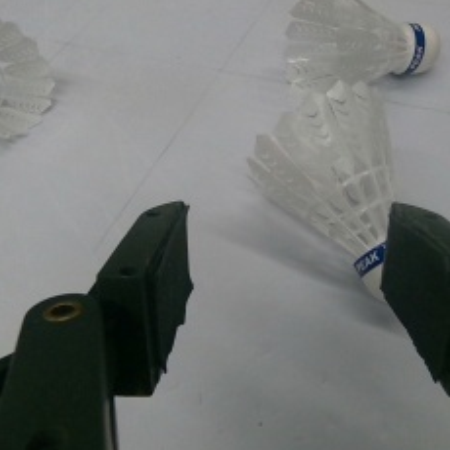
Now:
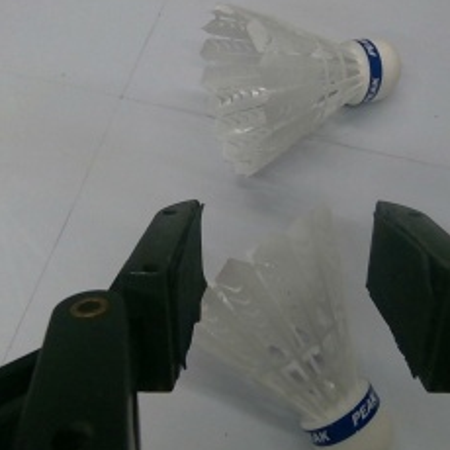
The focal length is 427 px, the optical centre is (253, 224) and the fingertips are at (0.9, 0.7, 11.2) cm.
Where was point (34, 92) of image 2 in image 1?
[155, 67]
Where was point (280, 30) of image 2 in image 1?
[350, 11]
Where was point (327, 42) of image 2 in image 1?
[387, 20]
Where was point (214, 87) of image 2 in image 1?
[292, 61]
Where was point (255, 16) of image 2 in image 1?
[332, 1]
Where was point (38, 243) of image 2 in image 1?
[147, 155]
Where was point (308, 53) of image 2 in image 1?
[368, 32]
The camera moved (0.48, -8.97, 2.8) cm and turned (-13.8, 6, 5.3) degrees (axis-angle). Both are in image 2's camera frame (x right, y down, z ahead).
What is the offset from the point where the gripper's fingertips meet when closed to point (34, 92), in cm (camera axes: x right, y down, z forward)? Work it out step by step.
Same point in image 1: (155, 67)
Lens distortion: small
With the camera's turn undone = (155, 67) rotated by (13.8, -6, -5.3) degrees = (68, -58)
Disparity in y = -58 − 92 = -150 px
Pixels from centre = -58 − 224 = -282 px
Depth = (focal length × move down − pixels from centre × move ahead) / disparity = (427 × (-8.97) − (-282) × 2.8) / (-150) = (-3830.19 − (-789.6)) / (-150) = -3040.59 / (-150) = 20.3 cm
Right of the camera = (x − centre x) × depth / focal length = (34 − 253) × 20.3 / 427 = -10.4 cm
Down from the camera = (y − centre y) × depth / focal length = (92 − 224) × 20.3 / 427 = -6.3 cm
From the fingertips = (right, down, depth) − fingertips = (-10.4, -6.3, 20.3) − (0.9, 0.7, 11.2) = (-11.3, -7.0, 9.1) cm
Would closing now pinch that exact spot? no
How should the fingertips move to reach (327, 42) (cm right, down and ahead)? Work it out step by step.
Same point in image 1: (387, 20)
Lens distortion: small
With the camera's turn undone = (387, 20) rotated by (13.8, -6, -5.3) degrees = (330, -129)
Disparity in y = -129 − 42 = -171 px
Pixels from centre = -129 − 224 = -353 px
Depth = (focal length × move down − pixels from centre × move ahead) / disparity = (427 × (-8.97) − (-353) × 2.8) / (-171) = (-3830.19 − (-988.4)) / (-171) = -2841.79 / (-171) = 16.6 cm
Right of the camera = (x − centre x) × depth / focal length = (327 − 253) × 16.6 / 427 = 2.9 cm
Down from the camera = (y − centre y) × depth / focal length = (42 − 224) × 16.6 / 427 = -7.1 cm
From the fingertips = (right, down, depth) − fingertips = (2.9, -7.1, 16.6) − (0.9, 0.7, 11.2) = (2.0, -7.8, 5.4) cm
Would closing now pinch that exact spot? no
